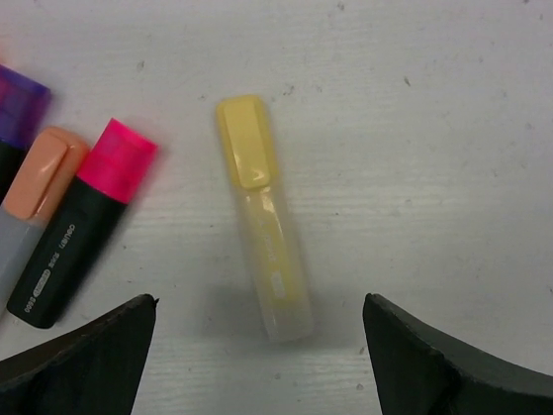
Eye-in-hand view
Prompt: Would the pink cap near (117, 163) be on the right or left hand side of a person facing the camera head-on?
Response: Right.

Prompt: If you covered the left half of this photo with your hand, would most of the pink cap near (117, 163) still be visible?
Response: No.

